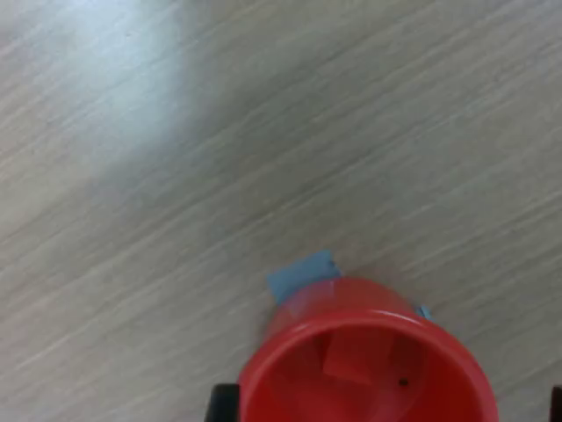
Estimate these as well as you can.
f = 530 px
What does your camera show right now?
A red cup near the bottom of the view with bits of blue showing beside it, on a greyish-brown wood-look surface, with dark gripper tips at the lower edges.

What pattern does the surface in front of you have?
It has a streaky wood-grain pattern running diagonally.

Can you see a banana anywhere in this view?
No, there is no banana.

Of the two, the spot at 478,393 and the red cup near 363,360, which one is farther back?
red cup near 363,360

